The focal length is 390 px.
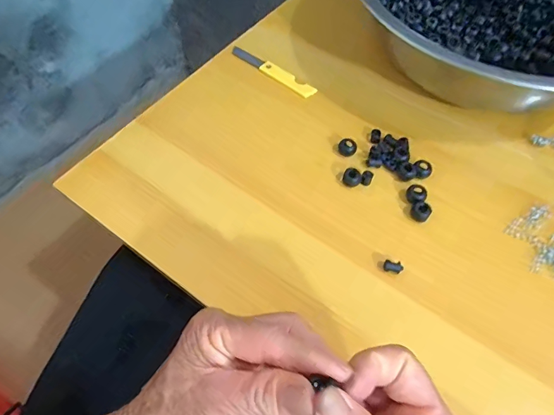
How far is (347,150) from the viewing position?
1.247 feet

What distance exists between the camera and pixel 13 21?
797 millimetres

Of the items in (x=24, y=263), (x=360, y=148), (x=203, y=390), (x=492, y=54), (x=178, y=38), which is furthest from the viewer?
(x=178, y=38)

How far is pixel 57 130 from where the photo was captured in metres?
1.013

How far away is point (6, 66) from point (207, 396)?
0.937m

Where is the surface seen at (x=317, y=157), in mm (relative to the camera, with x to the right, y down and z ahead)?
(39, -49, 383)

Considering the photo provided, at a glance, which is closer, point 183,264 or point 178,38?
point 183,264

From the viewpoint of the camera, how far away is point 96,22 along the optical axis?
92.1cm

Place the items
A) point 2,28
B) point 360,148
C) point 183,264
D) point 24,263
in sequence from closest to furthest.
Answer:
1. point 183,264
2. point 360,148
3. point 2,28
4. point 24,263

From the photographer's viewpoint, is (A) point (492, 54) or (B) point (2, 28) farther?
(B) point (2, 28)

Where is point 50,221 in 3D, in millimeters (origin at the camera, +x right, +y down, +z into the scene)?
(-549, 33, 949)

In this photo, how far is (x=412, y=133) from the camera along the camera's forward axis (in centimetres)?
39.1

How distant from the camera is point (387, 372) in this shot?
0.202 m

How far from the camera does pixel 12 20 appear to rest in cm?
79.6

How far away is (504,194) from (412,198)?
0.089 m

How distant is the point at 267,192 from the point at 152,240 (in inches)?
4.46

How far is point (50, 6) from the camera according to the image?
82.9 centimetres

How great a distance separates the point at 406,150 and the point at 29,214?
92.9cm

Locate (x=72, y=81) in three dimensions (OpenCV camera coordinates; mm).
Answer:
(-507, -311, 971)

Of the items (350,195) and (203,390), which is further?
(350,195)

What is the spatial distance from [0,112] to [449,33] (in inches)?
36.97

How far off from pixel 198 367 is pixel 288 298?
6.62 inches

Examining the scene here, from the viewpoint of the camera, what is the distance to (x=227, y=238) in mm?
358
